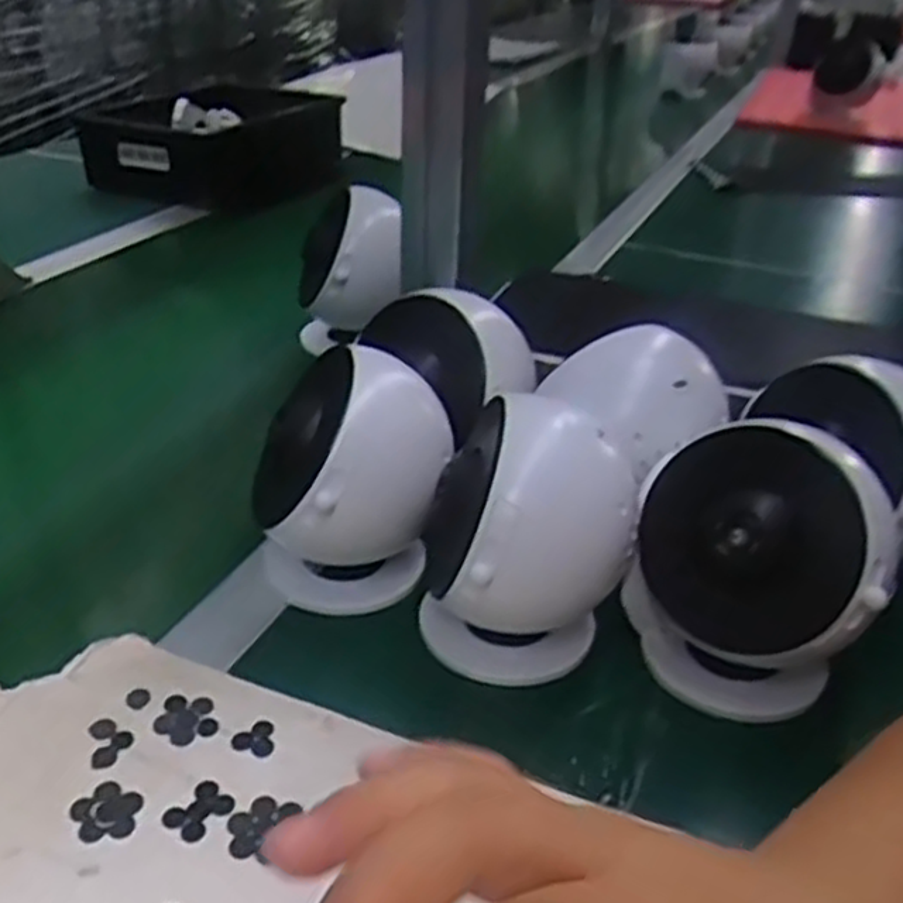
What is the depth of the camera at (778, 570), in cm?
42.6
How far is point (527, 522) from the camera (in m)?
0.396
